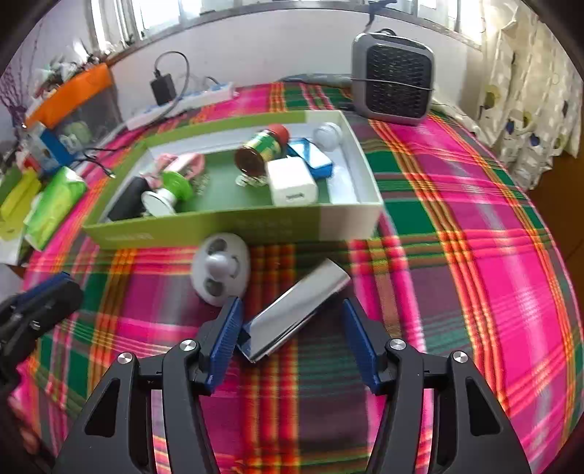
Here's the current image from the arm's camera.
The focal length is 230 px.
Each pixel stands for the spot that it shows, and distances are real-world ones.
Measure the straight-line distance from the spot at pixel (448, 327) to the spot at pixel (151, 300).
19.9 centimeters
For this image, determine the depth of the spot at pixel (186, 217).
12.7 centimeters
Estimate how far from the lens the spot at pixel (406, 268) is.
13.5 centimeters
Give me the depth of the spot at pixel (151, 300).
13.3 centimeters
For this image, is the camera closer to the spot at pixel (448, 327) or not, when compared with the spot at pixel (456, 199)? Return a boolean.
True
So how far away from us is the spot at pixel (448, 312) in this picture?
11.4 centimeters
